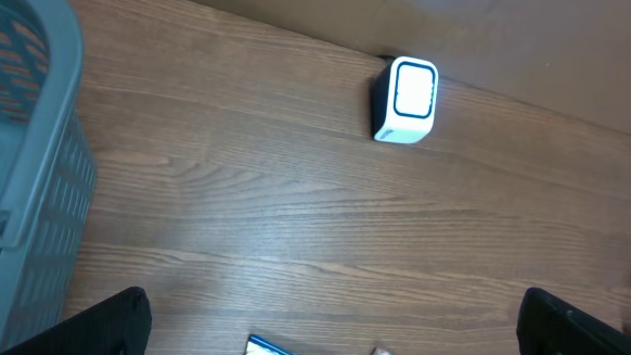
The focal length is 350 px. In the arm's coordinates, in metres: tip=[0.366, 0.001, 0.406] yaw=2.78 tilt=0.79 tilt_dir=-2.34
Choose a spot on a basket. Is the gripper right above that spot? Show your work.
Basket: pixel (36, 154)
Where the gripper would land: (210, 277)
Offset right in the image ≈ -0.123 m
Offset up in the image ≈ 0.072 m
Image right, in the arm's axes = (cos(yaw), sin(yaw)) = (cos(2.78), sin(2.78)) = (-0.935, 0.354)
Image up, in the arm's axes = (-sin(yaw), cos(yaw)) = (-0.354, -0.935)
Move = offset right * image right + offset up * image up = -0.123 * (-0.935, 0.354) + 0.072 * (-0.354, -0.935) = (0.090, -0.111) m
New position = tip + move = (0.366, 0.001) + (0.090, -0.111) = (0.456, -0.110) m
Length of the move = sqrt(0.090^2 + (-0.111)^2) = 0.143 m
Lined up (within 0.02 m)? 0.143 >= 0.02, so no
